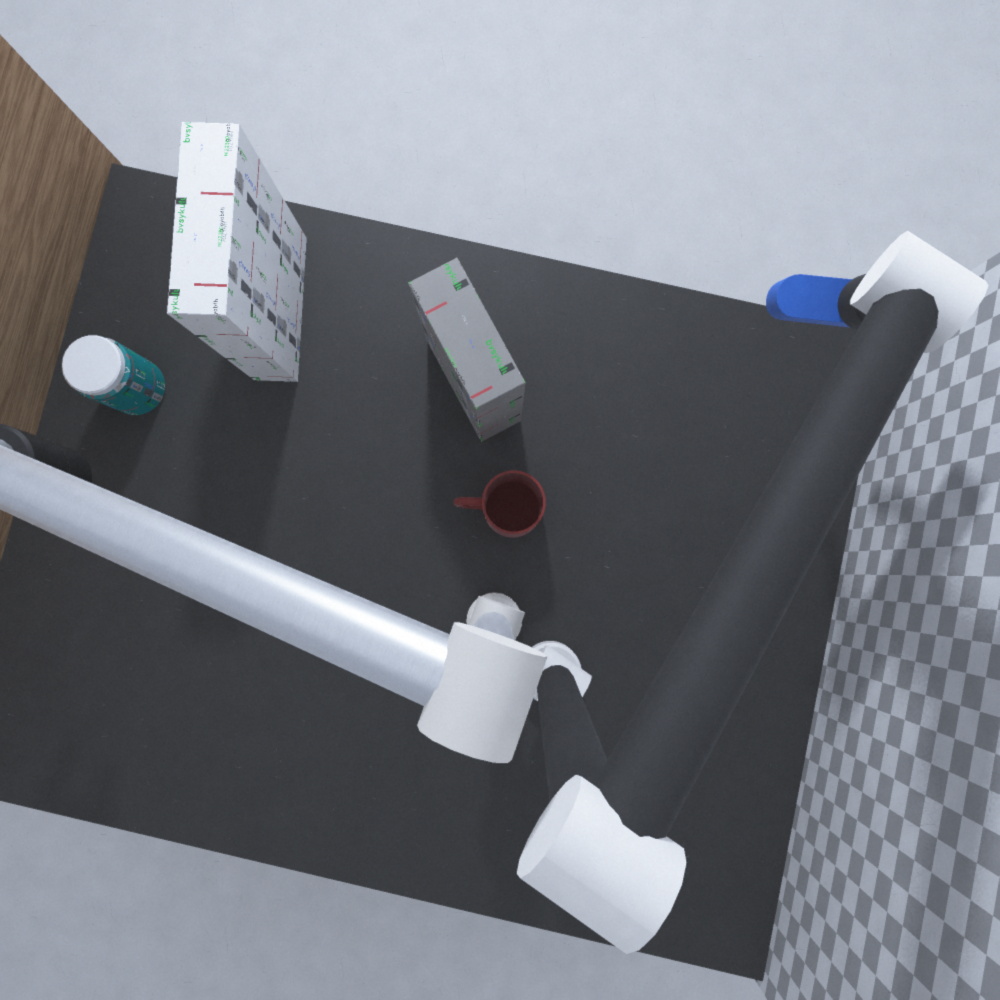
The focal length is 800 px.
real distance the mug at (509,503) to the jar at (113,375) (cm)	50.5
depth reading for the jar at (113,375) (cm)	94.7
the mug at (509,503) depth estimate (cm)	105.5
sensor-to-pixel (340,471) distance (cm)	106.3
